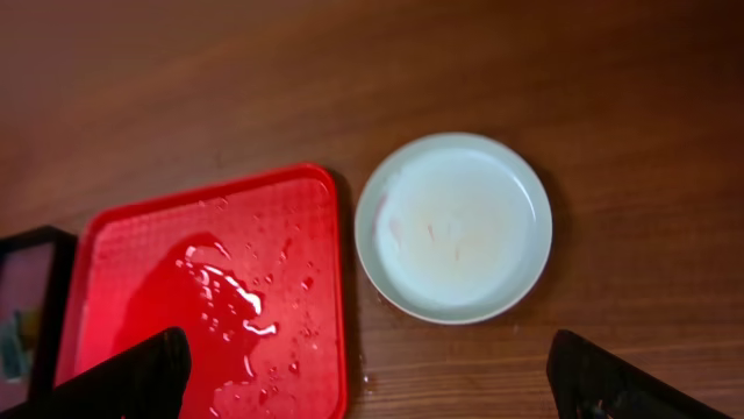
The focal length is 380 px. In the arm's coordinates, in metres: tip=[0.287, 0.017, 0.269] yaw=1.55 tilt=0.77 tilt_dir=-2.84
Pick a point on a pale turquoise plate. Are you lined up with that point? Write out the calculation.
Pale turquoise plate: pixel (453, 227)
Where the gripper would land if it went straight down: (459, 330)
Gap right in the image: about 0.001 m
Gap up in the image: about 0.098 m
Image right, in the arm's axes = (cos(yaw), sin(yaw)) = (cos(1.55), sin(1.55)) = (0.021, 1.000)
Image up, in the arm's axes = (-sin(yaw), cos(yaw)) = (-1.000, 0.021)
Move = gap right * image right + gap up * image up = 0.001 * (0.021, 1.000) + 0.098 * (-1.000, 0.021) = (-0.098, 0.003) m
Goal = tip + move = (0.287, 0.017) + (-0.098, 0.003) = (0.189, 0.020) m
Length of the move = sqrt((-0.098)^2 + 0.003^2) = 0.098 m
Lined up (within 0.02 m)? 0.098 >= 0.02, so no
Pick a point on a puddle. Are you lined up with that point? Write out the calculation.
Puddle: pixel (222, 285)
Where the gripper would land if it went straight down: (459, 330)
Gap right in the image: about -0.273 m
Gap up in the image: about 0.048 m
Image right, in the arm's axes = (cos(yaw), sin(yaw)) = (cos(1.55), sin(1.55)) = (0.021, 1.000)
Image up, in the arm's axes = (-sin(yaw), cos(yaw)) = (-1.000, 0.021)
Move = gap right * image right + gap up * image up = -0.273 * (0.021, 1.000) + 0.048 * (-1.000, 0.021) = (-0.054, -0.272) m
Goal = tip + move = (0.287, 0.017) + (-0.054, -0.272) = (0.233, -0.255) m
Length of the move = sqrt((-0.054)^2 + (-0.272)^2) = 0.277 m
Lined up (within 0.02 m)? 0.277 >= 0.02, so no
